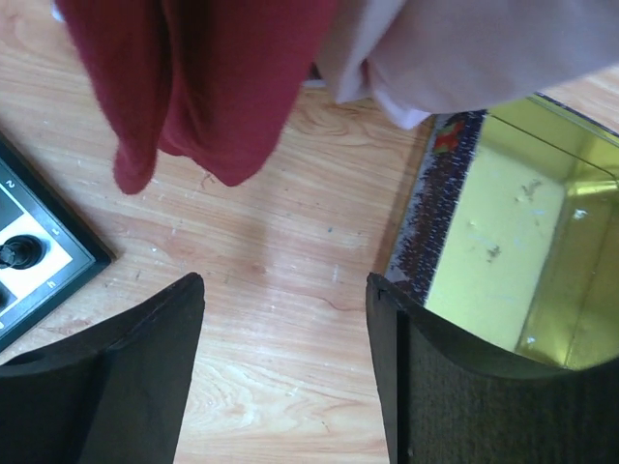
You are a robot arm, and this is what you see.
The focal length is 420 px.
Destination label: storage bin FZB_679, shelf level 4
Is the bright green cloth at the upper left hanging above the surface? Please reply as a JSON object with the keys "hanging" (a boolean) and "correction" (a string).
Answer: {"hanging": true, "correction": "The cloth at the upper left is dark red, not bright green."}
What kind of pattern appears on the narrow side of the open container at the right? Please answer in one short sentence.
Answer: It has a dark, mottled pattern with many small lighter marks.
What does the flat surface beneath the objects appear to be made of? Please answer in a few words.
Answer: Wood or a wood-look material
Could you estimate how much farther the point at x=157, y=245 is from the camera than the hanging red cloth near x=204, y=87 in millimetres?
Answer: That's about 128 mm.
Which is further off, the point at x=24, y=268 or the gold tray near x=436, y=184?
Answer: Looks like the gold tray near x=436, y=184.
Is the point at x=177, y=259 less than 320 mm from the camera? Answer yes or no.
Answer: yes
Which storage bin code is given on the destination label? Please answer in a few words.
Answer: Storage bin FZB_679
